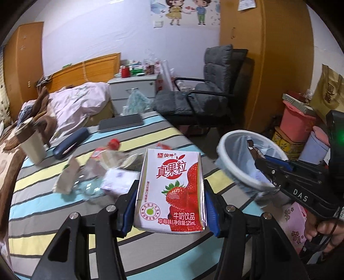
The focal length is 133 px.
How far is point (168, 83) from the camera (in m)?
1.138
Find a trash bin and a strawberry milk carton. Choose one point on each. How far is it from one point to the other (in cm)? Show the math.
Trash bin: pixel (234, 170), depth ≈ 27.1 cm
Strawberry milk carton: pixel (172, 189), depth ≈ 9.4 cm
Difference in the image plane ≈ 14.5 cm
Depth difference = 27.1 − 9.4 = 17.7 cm
Total distance = √(difference in the image plane² + depth difference²) = √(14.5² + 17.7²) = 22.9 cm
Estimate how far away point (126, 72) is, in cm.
88.9
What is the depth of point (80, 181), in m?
0.182
